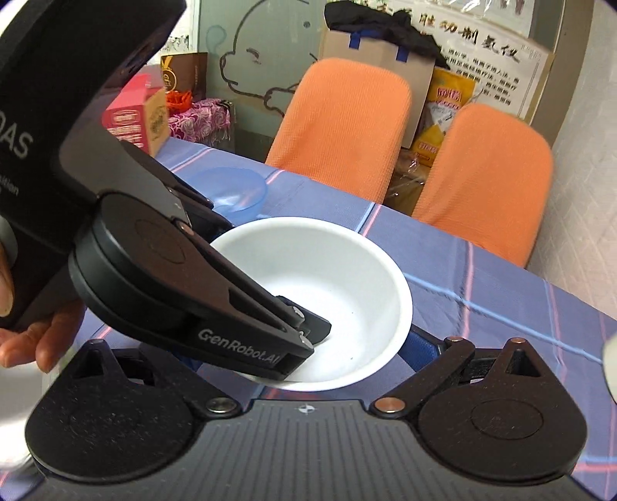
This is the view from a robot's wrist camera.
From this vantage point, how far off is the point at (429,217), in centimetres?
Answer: It's about 76.7 centimetres away.
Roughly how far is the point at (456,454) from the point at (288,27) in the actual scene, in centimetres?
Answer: Somewhere around 152.8 centimetres.
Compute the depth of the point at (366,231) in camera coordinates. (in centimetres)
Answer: The depth is 35.8 centimetres.
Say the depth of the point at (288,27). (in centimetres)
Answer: Estimated at 107.9 centimetres.
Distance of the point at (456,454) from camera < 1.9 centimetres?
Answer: No
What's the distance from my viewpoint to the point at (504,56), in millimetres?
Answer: Estimated at 729 millimetres.
